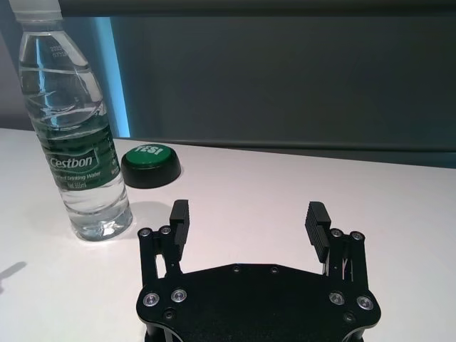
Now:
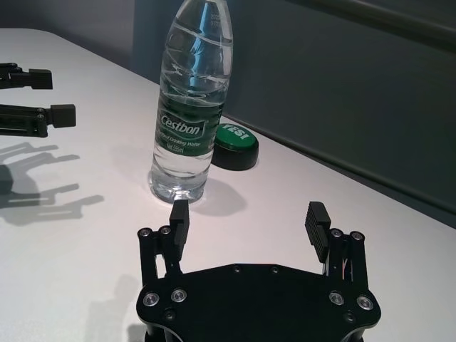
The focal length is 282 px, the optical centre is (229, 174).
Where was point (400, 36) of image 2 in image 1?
[274, 17]
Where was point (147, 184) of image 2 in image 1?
[72, 232]
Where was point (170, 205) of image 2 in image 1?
[101, 242]
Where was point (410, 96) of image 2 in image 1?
[304, 65]
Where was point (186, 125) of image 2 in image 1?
[76, 159]
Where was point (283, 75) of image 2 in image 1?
[191, 84]
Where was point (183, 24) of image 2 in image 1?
[28, 65]
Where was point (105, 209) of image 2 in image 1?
[29, 273]
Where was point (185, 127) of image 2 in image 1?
[77, 162]
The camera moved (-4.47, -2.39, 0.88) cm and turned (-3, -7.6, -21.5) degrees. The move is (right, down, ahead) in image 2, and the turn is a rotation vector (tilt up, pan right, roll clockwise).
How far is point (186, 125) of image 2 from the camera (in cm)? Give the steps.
Same point in image 1: (76, 159)
Lens distortion: small
With the camera's turn undone = (76, 159) rotated by (3, 7.6, 21.5) degrees = (137, 100)
Parallax in x = 137 - 186 = -49 px
Pixels from centre = 137 - 229 = -92 px
Depth = (focal length * move right - pixels from centre * move ahead) / parallax = (282 * (-4.47) - (-92) * 0.88) / (-49) = (-1260.54 - (-80.96)) / (-49) = -1179.58 / (-49) = 24.1 cm
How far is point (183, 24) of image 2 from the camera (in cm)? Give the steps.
Same point in image 1: (28, 65)
Lens distortion: small
With the camera's turn undone = (28, 65) rotated by (3, 7.6, 21.5) degrees = (127, -1)
Parallax in x = 127 - 183 = -56 px
Pixels from centre = 127 - 229 = -102 px
Depth = (focal length * move right - pixels from centre * move ahead) / parallax = (282 * (-4.47) - (-102) * 0.88) / (-56) = (-1260.54 - (-89.76)) / (-56) = -1170.78 / (-56) = 20.9 cm
